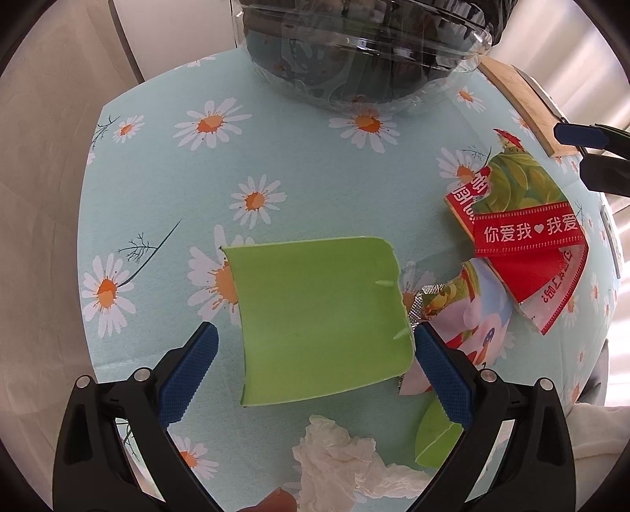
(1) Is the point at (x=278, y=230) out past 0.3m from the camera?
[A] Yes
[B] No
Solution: [B] No
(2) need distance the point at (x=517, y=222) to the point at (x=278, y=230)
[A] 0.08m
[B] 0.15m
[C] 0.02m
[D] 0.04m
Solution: [B] 0.15m
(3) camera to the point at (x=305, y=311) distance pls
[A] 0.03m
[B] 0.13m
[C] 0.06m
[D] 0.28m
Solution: [B] 0.13m
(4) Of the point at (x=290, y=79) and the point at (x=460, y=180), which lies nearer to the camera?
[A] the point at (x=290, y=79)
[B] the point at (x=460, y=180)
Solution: [A] the point at (x=290, y=79)
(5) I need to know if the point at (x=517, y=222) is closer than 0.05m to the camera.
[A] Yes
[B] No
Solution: [B] No
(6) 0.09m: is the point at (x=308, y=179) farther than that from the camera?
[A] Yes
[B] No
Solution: [A] Yes
